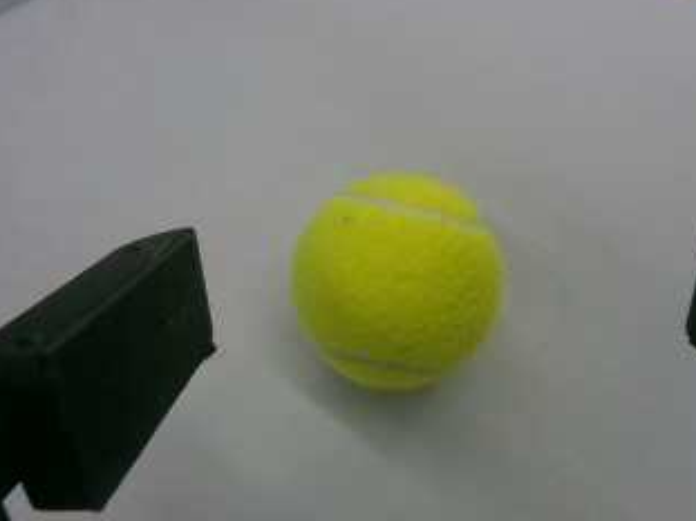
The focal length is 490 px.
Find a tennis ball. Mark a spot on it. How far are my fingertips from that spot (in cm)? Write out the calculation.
Where the fingertips would meet: pixel (451, 280), depth ≈ 11.2 cm
Tennis ball: pixel (399, 278), depth ≈ 12.7 cm
Forward = object depth - fingertip depth = 12.7 - 11.2 = 1.5 cm
Right of the fingertips ≈ -1.2 cm
Down from the fingertips ≈ 0.0 cm
Total distance = √(forward² + right² + down²) = √(1.5² + (-1.2)² + 0.0²) = 1.9 cm
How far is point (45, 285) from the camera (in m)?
0.19
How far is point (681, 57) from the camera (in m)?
0.27
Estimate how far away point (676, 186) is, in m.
0.22
